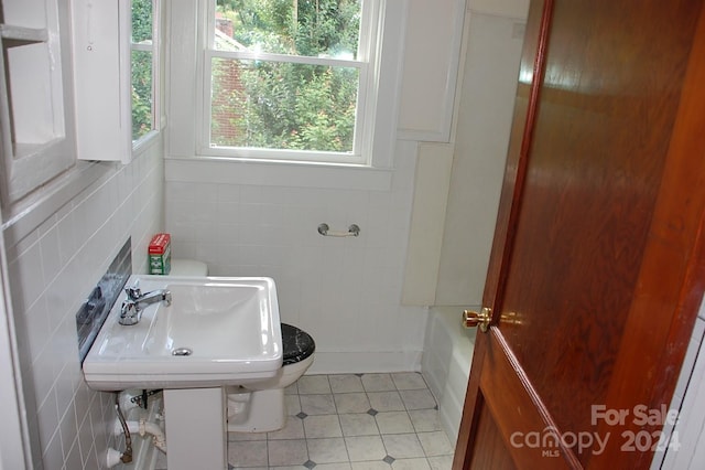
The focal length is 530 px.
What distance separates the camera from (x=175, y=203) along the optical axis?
2.49 meters

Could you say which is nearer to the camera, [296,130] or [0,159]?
[0,159]

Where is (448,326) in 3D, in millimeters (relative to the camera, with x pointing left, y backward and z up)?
(-481, -2660, -453)

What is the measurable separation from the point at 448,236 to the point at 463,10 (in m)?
1.07

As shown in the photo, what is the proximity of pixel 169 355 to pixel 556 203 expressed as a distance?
0.95 m

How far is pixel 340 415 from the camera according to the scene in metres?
2.51

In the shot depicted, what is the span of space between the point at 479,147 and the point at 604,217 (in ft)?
5.79

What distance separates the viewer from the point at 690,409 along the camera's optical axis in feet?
2.44

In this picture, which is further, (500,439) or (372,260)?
(372,260)

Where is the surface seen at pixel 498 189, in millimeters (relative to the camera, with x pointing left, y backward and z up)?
(-741, -2705, 232)

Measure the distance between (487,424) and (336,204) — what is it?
1.45 m

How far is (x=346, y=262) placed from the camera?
8.82 ft

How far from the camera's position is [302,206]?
2.58 m

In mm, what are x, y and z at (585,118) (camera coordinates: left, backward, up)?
(-430, -985, 215)

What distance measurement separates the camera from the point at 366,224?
2648 millimetres

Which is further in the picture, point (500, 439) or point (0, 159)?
point (500, 439)

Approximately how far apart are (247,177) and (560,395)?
5.92ft

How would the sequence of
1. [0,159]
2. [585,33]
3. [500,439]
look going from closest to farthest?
1. [0,159]
2. [585,33]
3. [500,439]

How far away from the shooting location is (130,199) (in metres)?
1.73

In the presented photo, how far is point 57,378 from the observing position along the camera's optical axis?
1.06 metres

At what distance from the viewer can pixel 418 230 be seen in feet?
8.82

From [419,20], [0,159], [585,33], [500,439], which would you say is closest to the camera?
[0,159]

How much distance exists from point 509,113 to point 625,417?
203cm
